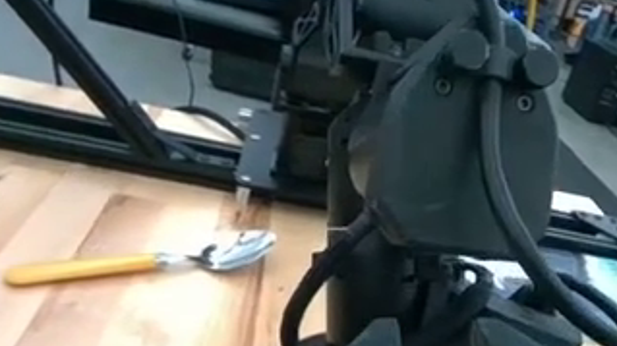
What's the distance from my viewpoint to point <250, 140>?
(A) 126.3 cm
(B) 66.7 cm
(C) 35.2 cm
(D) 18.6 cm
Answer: (B)
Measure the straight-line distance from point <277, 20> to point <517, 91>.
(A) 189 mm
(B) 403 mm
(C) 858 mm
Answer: (C)
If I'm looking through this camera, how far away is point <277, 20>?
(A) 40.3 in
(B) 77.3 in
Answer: (A)
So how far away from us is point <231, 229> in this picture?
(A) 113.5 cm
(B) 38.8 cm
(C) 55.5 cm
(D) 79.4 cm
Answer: (C)
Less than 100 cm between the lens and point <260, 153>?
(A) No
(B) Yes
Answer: (B)
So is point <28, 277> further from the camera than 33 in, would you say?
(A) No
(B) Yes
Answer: (A)
